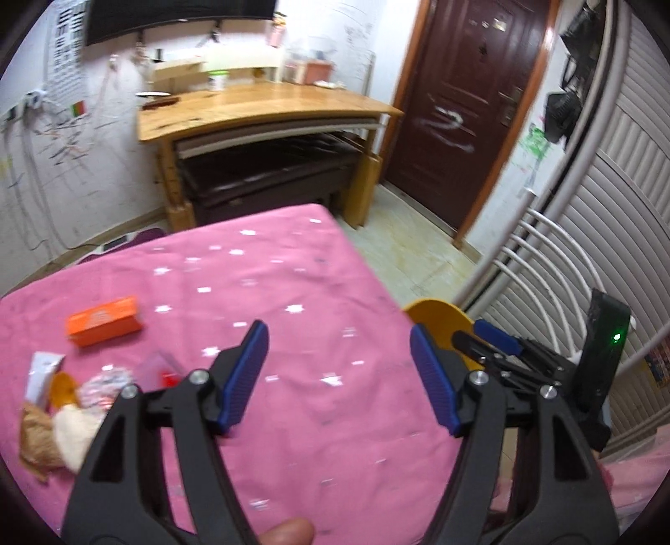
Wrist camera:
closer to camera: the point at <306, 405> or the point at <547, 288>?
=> the point at <306, 405>
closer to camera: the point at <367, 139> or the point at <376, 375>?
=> the point at <376, 375>
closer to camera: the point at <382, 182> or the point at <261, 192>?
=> the point at <261, 192>
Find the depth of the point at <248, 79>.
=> ~1104 mm
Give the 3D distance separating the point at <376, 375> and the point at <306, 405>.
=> ~67 mm
